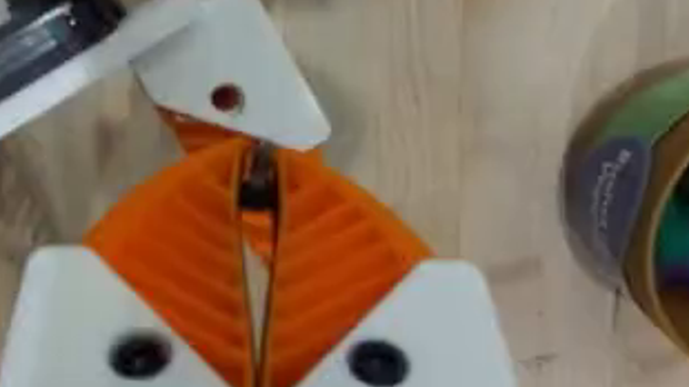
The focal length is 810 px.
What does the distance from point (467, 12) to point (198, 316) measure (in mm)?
301

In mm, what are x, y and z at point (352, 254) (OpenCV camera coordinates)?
(1, 12, 168)

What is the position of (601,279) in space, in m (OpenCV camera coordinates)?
(0.139, 0.046, 0.474)

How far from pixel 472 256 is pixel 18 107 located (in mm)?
303

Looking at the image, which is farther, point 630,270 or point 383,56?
point 383,56

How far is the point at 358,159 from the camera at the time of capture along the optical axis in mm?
425

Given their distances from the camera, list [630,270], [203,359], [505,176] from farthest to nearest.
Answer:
[505,176] → [630,270] → [203,359]

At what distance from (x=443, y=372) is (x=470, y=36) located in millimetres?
306

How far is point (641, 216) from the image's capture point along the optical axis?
1.186ft

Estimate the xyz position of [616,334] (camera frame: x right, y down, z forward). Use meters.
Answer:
(0.150, 0.078, 0.487)

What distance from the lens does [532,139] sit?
441 millimetres

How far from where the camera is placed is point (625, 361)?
49.3 cm

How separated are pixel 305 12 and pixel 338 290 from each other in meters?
0.26

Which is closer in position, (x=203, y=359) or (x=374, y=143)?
(x=203, y=359)

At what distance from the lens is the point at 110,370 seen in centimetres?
13.4

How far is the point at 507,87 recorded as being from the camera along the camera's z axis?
43.0 centimetres

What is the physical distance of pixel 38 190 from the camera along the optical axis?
1.302 feet

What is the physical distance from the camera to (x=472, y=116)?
43.1 centimetres

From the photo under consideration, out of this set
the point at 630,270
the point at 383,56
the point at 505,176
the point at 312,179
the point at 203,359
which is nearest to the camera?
the point at 203,359

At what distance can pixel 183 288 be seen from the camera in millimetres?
157

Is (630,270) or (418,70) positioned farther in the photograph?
(418,70)

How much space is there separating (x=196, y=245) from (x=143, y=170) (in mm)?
250

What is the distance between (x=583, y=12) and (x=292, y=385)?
0.34 meters
